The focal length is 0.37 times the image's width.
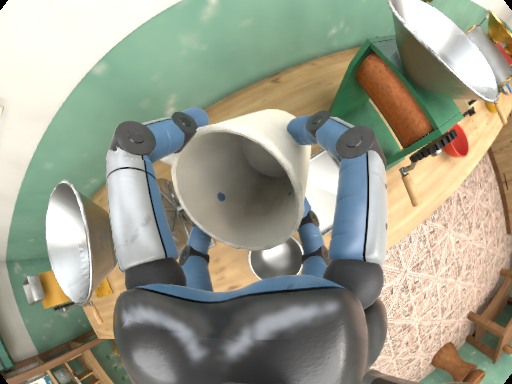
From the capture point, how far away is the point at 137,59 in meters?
0.29

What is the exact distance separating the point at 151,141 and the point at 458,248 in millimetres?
2364

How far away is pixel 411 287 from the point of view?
111.4 cm

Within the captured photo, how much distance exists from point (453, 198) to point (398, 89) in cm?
191.4

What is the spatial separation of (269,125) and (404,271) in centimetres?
177.7

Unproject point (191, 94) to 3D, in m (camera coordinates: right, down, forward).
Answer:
(-0.193, -0.291, 0.490)

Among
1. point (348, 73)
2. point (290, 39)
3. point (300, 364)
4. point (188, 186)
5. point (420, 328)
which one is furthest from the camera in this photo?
point (420, 328)

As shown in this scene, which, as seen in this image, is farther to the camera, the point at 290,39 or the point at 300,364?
the point at 290,39

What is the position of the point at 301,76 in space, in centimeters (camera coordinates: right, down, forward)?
(15.3, -38.8, 54.2)

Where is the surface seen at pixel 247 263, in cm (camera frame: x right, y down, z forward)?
(-2.4, 20.1, 50.5)

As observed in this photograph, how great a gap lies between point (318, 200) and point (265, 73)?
17.40 inches

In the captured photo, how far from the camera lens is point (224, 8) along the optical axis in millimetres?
266

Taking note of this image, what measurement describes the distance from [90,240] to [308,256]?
220mm

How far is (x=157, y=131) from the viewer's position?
0.07 m

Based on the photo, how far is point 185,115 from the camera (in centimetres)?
9.0

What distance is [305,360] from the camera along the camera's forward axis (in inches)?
0.79

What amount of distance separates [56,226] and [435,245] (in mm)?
2212

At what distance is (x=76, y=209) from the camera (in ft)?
0.69

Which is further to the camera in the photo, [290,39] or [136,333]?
[290,39]

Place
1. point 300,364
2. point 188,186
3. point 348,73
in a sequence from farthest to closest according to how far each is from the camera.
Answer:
point 348,73 > point 188,186 > point 300,364

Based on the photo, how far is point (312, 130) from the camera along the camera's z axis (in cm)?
9.1

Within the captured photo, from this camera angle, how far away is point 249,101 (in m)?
0.56

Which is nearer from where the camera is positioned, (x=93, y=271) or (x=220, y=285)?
(x=93, y=271)
